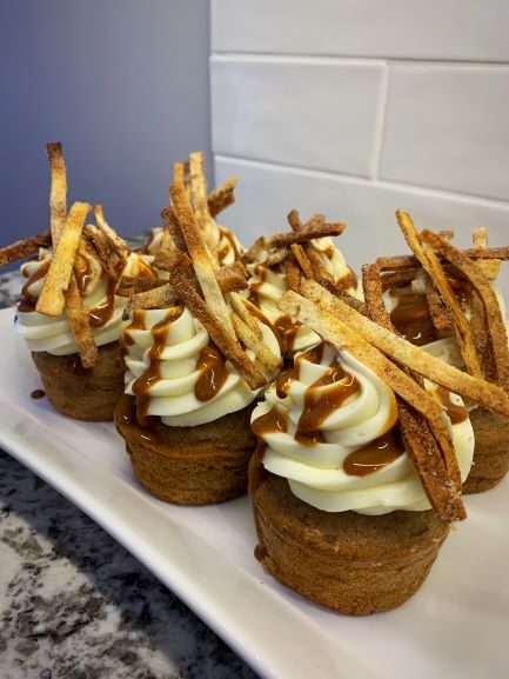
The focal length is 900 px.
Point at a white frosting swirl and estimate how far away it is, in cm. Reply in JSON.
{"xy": [346, 439], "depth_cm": 28.2}
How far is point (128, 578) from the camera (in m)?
0.317
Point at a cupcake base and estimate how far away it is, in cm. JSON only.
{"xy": [343, 548], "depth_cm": 28.6}
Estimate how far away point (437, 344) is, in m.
0.337
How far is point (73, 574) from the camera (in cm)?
31.7
